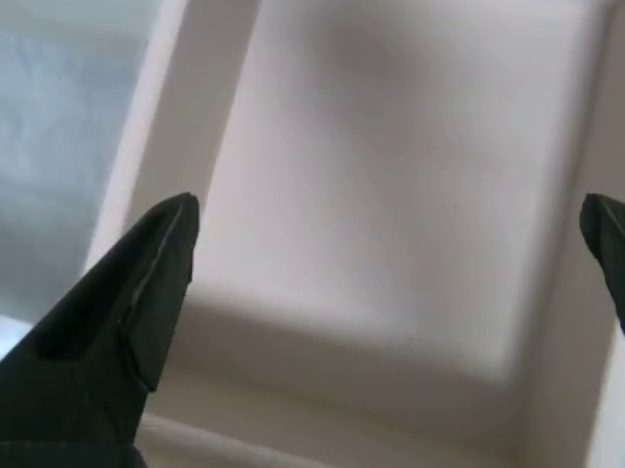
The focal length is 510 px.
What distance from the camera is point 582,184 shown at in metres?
0.40

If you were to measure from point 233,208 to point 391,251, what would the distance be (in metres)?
0.15

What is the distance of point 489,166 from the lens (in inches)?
17.66

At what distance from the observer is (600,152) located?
37.6 centimetres

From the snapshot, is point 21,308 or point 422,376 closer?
point 422,376

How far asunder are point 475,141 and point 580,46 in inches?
4.65

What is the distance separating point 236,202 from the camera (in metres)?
0.48

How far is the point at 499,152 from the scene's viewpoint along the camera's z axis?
0.45 meters

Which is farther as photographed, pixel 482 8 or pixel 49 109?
pixel 49 109

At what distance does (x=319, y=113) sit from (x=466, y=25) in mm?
151

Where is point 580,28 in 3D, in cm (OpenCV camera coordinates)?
(22.8, -17.5, 41.2)

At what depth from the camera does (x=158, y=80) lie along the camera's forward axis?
0.35m

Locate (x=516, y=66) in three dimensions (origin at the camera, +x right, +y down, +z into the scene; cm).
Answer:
(18.0, -14.9, 43.4)

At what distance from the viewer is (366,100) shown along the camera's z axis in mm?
464

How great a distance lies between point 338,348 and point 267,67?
267 millimetres

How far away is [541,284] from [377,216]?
0.16 meters

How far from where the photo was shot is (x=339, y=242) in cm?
47.2

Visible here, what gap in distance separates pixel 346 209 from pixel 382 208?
33mm

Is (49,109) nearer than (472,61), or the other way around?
(472,61)

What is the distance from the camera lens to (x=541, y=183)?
1.450 feet

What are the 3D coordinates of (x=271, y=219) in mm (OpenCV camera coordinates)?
(-37, -14, 480)
